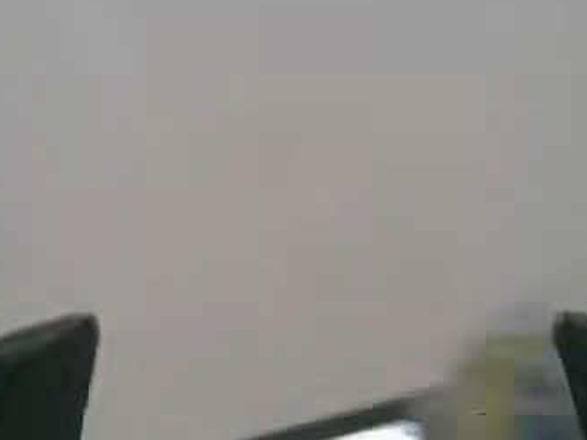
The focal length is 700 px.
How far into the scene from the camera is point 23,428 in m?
0.072

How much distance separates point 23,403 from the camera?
0.239ft

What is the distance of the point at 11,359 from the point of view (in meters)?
0.075

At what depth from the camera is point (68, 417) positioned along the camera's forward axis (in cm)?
8.6

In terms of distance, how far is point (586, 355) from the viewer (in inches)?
3.85
